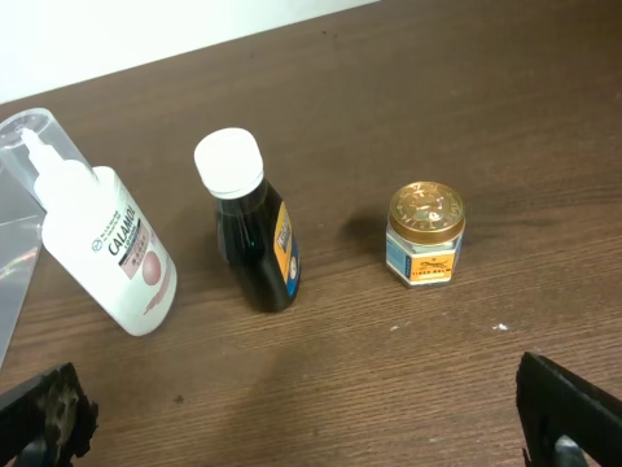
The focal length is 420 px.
The white-capped bottle seen at (99, 235) doesn't move. Which way, right or left, does the container seen at (424, 228) need to travel in the image to reach it?
left
Does the white-capped bottle seen at (99, 235) measure wider than 9 cm? Reply YES or NO.
NO
Does the container seen at (424, 228) stay within the width that fits between gripper fingers opened to 7 cm? Reply YES or NO.
YES
